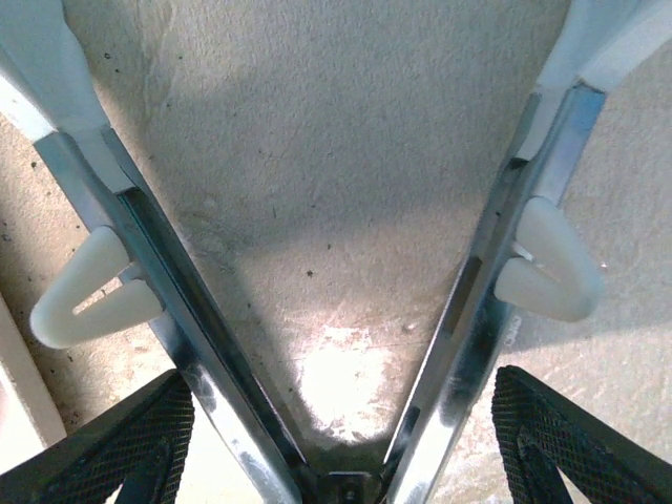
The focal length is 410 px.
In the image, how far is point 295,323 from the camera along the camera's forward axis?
0.348 ft

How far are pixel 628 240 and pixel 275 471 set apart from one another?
99 mm

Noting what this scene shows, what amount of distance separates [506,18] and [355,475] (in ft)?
0.39

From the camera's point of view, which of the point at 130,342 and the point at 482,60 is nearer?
the point at 482,60

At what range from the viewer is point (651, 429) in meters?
0.11

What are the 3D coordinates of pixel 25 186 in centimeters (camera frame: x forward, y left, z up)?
(10.0, 7.6, 1.5)

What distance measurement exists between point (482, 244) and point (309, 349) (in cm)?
5.1

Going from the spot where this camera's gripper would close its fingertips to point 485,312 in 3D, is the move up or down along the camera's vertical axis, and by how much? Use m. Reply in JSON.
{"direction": "up", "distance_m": 0.020}

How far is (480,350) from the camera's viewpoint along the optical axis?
82 millimetres

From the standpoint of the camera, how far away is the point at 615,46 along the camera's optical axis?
0.06m

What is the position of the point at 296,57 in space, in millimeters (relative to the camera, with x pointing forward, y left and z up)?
(89, 9, 42)

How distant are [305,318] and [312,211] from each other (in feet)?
0.09

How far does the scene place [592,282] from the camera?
64 mm

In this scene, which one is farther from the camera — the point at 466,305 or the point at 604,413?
the point at 604,413

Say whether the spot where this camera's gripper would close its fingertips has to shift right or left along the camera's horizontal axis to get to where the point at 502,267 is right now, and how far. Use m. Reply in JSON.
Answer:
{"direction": "right", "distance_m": 0.030}

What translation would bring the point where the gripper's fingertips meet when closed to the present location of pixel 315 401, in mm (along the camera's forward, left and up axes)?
(17, 7, -9)

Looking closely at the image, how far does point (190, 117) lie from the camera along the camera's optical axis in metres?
0.09

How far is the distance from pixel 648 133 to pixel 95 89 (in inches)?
4.86

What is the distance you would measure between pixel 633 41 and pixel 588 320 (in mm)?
65

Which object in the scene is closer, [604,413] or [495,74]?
[495,74]

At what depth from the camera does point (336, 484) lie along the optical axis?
4.40 inches

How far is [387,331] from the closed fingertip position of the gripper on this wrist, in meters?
0.02

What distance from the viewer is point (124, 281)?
81 millimetres

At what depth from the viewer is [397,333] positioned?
105mm

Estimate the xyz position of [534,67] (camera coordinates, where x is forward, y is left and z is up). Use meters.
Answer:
(0.087, -0.042, 0.039)
